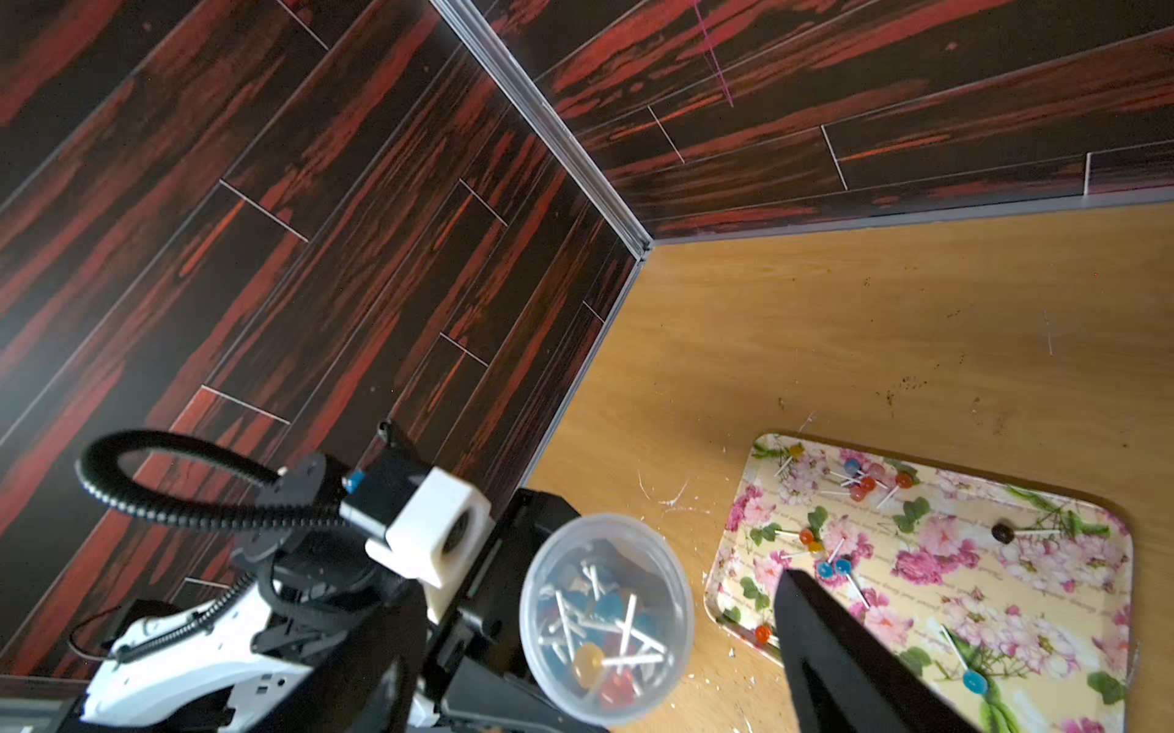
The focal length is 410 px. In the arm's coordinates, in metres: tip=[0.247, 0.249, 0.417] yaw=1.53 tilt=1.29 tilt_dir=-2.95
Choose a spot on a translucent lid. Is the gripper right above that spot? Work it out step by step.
Translucent lid: at (605, 612)
Going straight down, the gripper lands at: (687, 633)
Error right in the image ≈ -0.024 m
Error up in the image ≈ 0.007 m
Image right, in the arm's axes = (cos(yaw), sin(yaw)) = (cos(1.53), sin(1.53)) = (0.041, 0.999)
Image up, in the arm's axes = (-sin(yaw), cos(yaw)) = (-0.999, 0.041)
Move = error right * image right + error up * image up = -0.024 * (0.041, 0.999) + 0.007 * (-0.999, 0.041) = (-0.008, -0.024) m
New position = tip + move = (0.247, 0.249) + (-0.008, -0.024) = (0.239, 0.225) m
Length of the move = sqrt((-0.008)^2 + (-0.024)^2) = 0.025 m
Lined up (within 0.02 m)? 0.025 >= 0.02, so no
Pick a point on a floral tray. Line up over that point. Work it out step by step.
Floral tray: at (1029, 601)
Going straight down, the gripper lands at: (687, 633)
Error right in the image ≈ 0.106 m
Error up in the image ≈ 0.064 m
Image right, in the arm's axes = (cos(yaw), sin(yaw)) = (cos(1.53), sin(1.53)) = (0.041, 0.999)
Image up, in the arm's axes = (-sin(yaw), cos(yaw)) = (-0.999, 0.041)
Move = error right * image right + error up * image up = 0.106 * (0.041, 0.999) + 0.064 * (-0.999, 0.041) = (-0.060, 0.109) m
New position = tip + move = (0.247, 0.249) + (-0.060, 0.109) = (0.187, 0.358) m
Length of the move = sqrt((-0.060)^2 + 0.109^2) = 0.124 m
Lined up already (within 0.02 m)? 0.124 >= 0.02, so no
